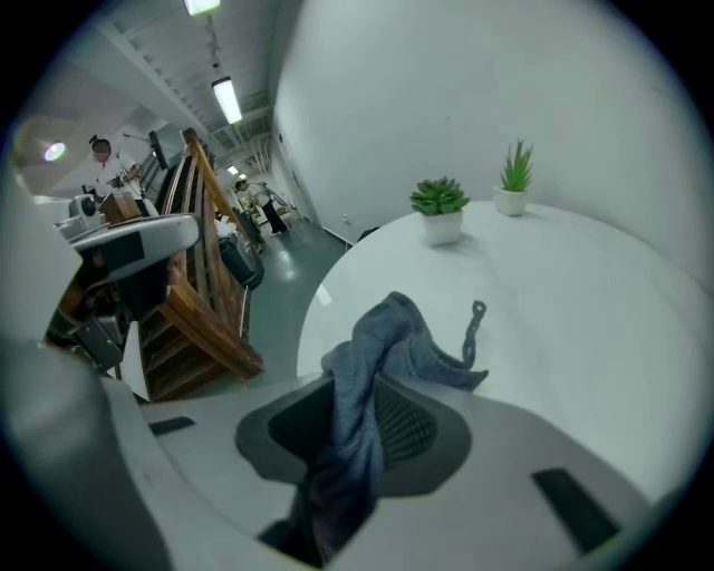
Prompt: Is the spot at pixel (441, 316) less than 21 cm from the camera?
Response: Yes.

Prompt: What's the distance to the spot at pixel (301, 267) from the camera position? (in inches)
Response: About 77.1 in.

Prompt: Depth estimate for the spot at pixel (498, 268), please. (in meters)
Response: About 0.162 m.

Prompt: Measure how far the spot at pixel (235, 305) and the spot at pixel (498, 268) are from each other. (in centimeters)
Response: About 181.6 cm.

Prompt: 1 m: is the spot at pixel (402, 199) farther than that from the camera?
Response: No.

